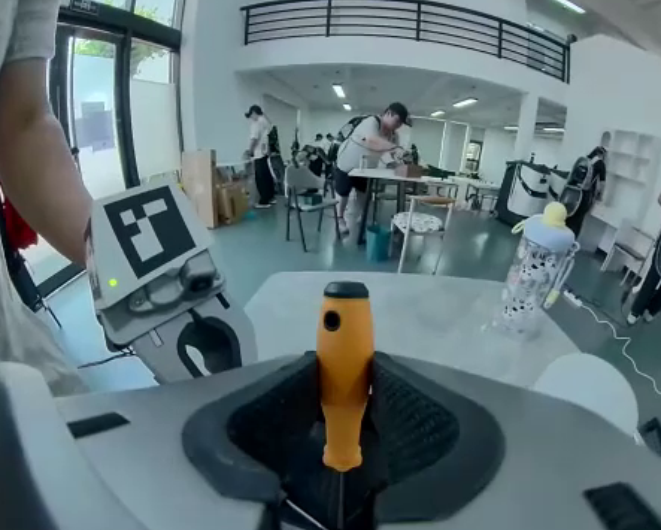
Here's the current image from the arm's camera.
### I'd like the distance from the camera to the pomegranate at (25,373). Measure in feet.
No pomegranate in view, so I can't say.

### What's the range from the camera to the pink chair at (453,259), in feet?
No pink chair in view, so I can't say.

### The orange screwdriver at (343,375) closer than the spot at pixel (382,218)?
Yes.

